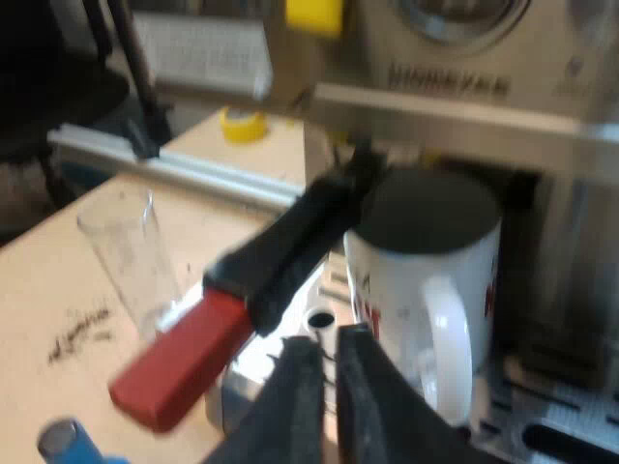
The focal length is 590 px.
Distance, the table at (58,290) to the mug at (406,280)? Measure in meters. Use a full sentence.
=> distance from the table at (58,290) to the mug at (406,280) is roughly 0.382 meters
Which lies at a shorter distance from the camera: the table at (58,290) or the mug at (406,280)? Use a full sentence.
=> Between the table at (58,290) and the mug at (406,280), the one that comes first in depth is the mug.
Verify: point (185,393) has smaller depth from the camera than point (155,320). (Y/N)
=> Y
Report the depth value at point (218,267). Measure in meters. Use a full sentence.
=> The distance from the camera to point (218,267) is 0.213 meters.
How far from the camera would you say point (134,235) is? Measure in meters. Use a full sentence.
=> The distance between the camera and point (134,235) comes out to 0.413 meters.
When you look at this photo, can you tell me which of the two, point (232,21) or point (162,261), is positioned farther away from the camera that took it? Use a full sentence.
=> Of the two, point (232,21) and point (162,261), the farther is point (162,261).
